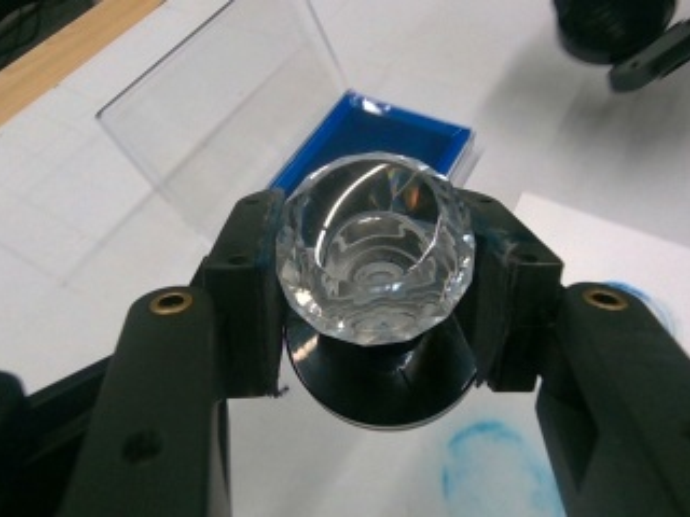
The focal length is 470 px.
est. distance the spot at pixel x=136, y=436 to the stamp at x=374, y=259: 6 centimeters
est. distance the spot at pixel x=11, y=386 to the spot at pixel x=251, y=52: 22 centimeters
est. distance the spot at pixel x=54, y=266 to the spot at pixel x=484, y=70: 30 centimeters
